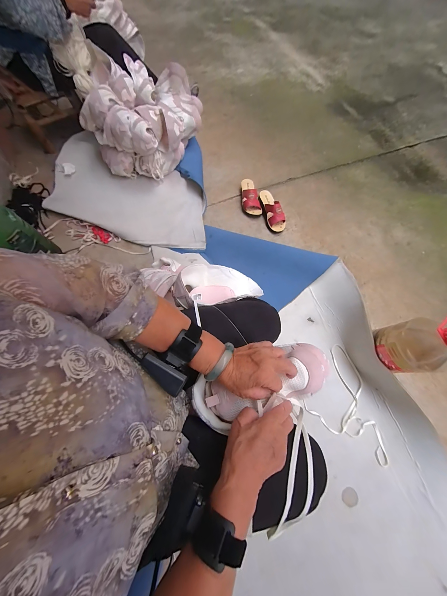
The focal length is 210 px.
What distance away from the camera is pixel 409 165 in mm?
1161

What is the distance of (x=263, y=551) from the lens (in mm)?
614

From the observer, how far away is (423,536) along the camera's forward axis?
616 millimetres

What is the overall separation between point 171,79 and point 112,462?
1303 millimetres

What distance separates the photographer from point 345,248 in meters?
0.94

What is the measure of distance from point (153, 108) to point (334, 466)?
4.938 ft

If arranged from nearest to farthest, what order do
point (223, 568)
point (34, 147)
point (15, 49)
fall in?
1. point (223, 568)
2. point (15, 49)
3. point (34, 147)

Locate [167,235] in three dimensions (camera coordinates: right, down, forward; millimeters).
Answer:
(-250, -279, 922)

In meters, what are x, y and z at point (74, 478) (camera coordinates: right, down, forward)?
(-0.116, 0.141, 0.160)

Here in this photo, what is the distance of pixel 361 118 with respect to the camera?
127.6 centimetres

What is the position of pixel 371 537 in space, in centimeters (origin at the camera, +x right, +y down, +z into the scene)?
(42.6, 69.0, 59.1)

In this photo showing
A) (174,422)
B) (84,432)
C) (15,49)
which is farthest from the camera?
(15,49)

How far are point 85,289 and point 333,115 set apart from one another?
1731 mm

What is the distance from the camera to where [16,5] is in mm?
658

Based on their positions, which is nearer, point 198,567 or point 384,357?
point 198,567

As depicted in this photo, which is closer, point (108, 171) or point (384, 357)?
point (384, 357)

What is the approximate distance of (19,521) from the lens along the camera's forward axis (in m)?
0.13

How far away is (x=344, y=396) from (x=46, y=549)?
2.673 feet

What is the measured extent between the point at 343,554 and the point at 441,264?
113.7 centimetres

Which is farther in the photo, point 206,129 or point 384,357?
point 206,129

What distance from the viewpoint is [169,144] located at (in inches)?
35.93

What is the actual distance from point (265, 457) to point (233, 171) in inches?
48.62

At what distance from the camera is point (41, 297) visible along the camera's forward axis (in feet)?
0.61
